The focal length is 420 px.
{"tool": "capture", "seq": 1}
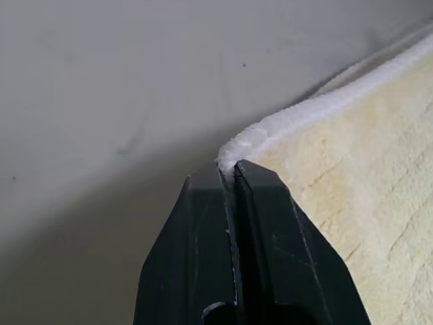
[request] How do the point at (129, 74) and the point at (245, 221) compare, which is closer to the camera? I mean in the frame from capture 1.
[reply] point at (245, 221)
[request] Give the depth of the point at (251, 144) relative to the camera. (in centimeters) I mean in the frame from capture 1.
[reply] 11.2
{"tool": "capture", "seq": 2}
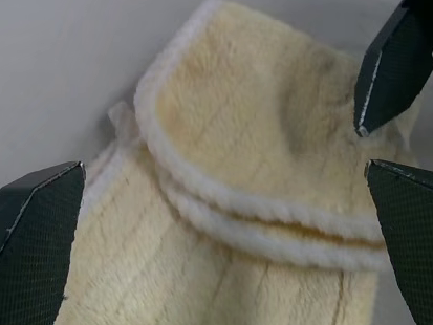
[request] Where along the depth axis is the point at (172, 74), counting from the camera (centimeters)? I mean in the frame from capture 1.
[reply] 19.4
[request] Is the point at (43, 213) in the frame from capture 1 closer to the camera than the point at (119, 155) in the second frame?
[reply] yes
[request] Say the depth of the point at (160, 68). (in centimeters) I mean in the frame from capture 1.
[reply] 19.4
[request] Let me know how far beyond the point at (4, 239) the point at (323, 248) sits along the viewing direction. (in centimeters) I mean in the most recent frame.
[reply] 9.1
